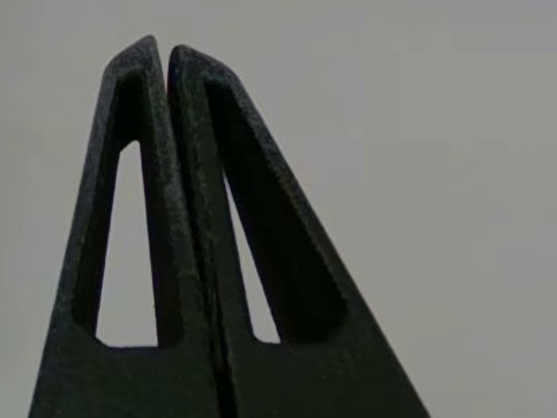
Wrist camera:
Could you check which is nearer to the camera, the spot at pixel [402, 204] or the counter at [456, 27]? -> The spot at pixel [402, 204]
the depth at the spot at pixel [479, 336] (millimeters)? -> About 280 mm
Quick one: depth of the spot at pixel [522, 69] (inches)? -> About 13.3 in
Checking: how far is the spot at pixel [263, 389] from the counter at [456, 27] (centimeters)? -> About 29.0 cm
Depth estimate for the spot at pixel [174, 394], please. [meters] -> About 0.077 m
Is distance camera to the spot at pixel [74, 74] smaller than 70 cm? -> Yes
